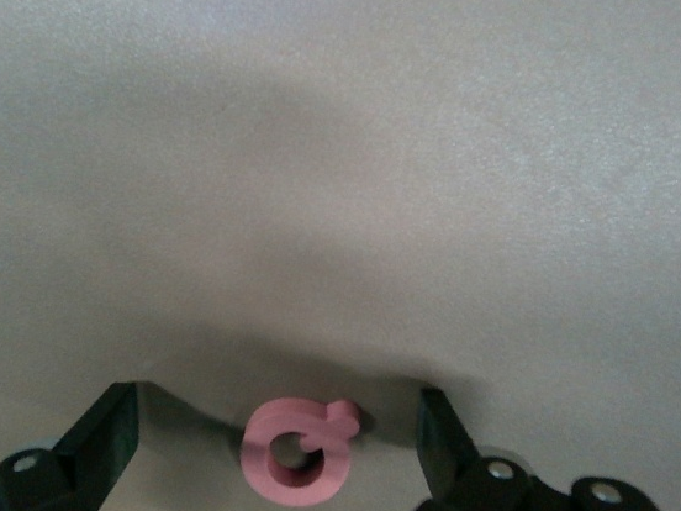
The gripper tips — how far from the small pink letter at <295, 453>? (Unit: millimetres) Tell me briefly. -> The gap is 18 millimeters.
